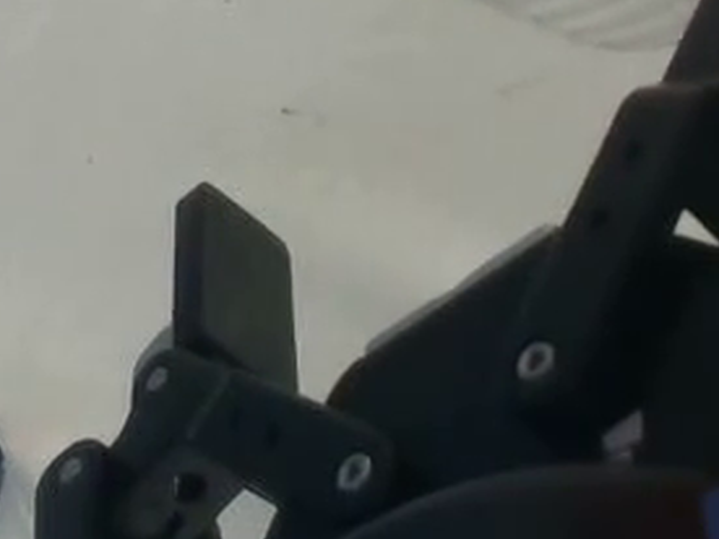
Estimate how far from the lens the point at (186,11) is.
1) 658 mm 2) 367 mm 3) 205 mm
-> 2)
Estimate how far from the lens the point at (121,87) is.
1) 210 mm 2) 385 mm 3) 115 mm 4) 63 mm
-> 2)
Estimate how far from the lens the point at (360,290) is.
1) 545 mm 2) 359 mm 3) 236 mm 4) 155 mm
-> 1)
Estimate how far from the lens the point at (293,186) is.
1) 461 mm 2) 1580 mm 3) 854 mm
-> 1)
